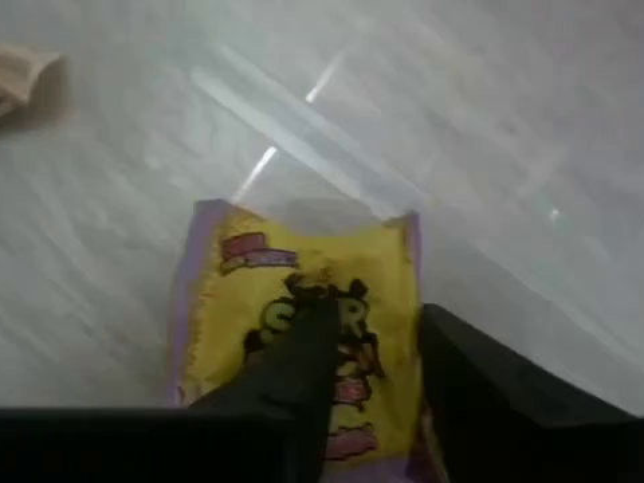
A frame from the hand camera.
Aiming the end effector at the yellow candy packet requires, in the camera image, a move up.
Compared with the fingertips, the yellow candy packet sits off to the side by 0.028 meters left.
